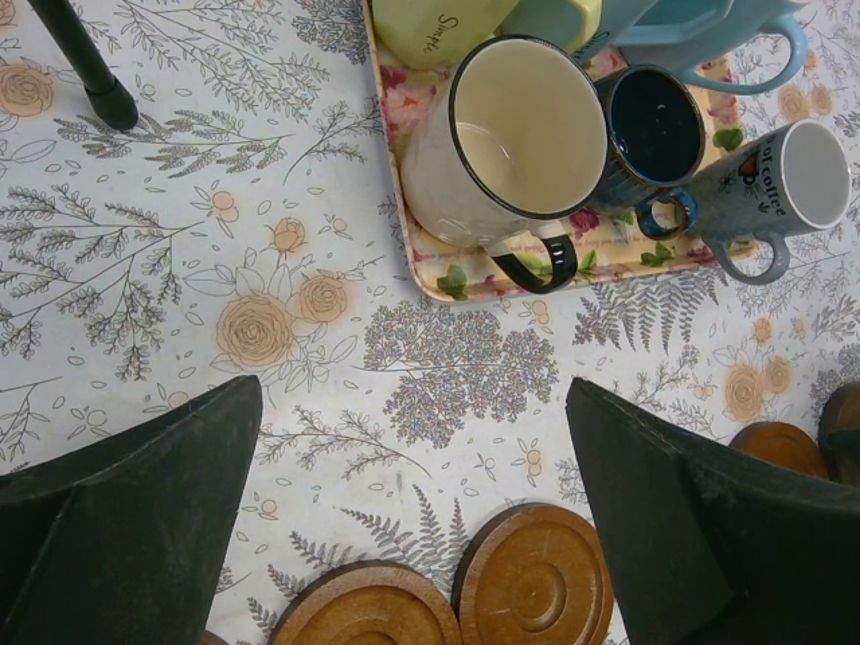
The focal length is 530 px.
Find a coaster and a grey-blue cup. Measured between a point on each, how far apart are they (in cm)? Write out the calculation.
Coaster: at (368, 604), depth ≈ 28.1 cm
Grey-blue cup: at (784, 187), depth ≈ 30.5 cm
Offset in the image plane ≈ 33.4 cm
Depth offset = 30.5 - 28.1 = 2.4 cm
Total distance = sqrt(offset in the image plane^2 + depth offset^2) = sqrt(33.4^2 + 2.4^2) = 33.5 cm
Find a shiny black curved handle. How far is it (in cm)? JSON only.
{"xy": [559, 247], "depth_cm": 25.9}
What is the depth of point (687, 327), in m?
0.39
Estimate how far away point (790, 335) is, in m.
0.43
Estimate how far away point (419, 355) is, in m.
0.31
